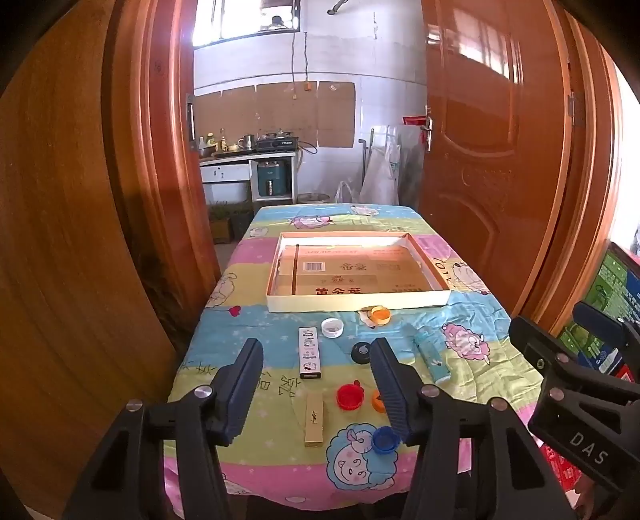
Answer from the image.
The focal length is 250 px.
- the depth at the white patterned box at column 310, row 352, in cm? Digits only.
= 30.3
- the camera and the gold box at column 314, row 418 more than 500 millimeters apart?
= No
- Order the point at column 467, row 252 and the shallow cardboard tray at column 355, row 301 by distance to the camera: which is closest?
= shallow cardboard tray at column 355, row 301
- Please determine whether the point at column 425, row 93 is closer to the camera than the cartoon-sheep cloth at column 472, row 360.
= No
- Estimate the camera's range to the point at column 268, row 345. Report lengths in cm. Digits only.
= 32.0
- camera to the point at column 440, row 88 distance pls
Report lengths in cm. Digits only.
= 76.2
